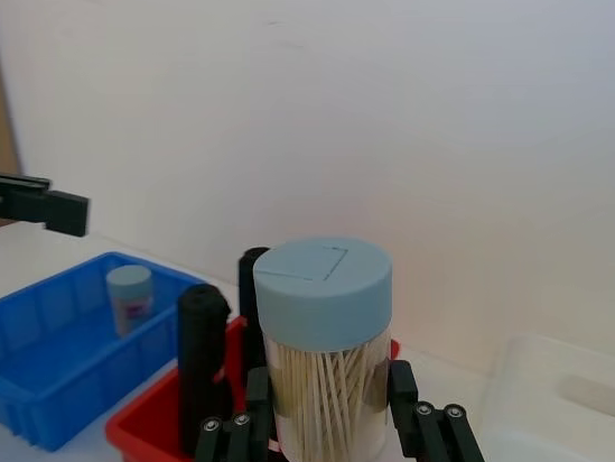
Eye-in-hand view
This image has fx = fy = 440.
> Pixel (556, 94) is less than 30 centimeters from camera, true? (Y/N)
N
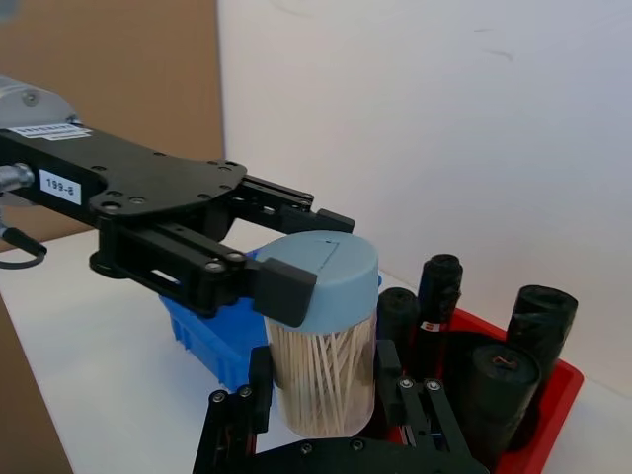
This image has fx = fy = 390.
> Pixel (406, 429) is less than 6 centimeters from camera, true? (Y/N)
N
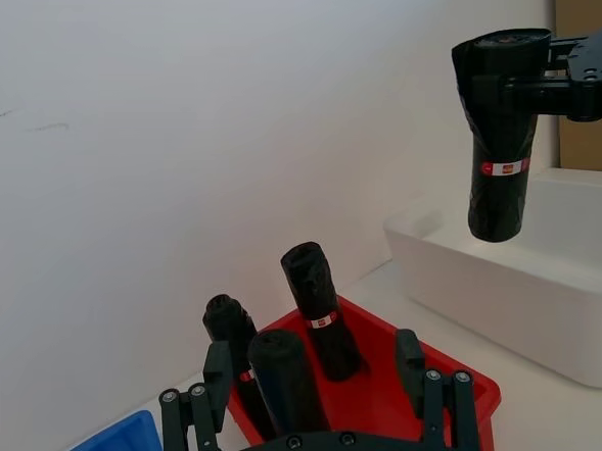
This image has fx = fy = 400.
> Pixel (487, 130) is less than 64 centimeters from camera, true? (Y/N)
Y
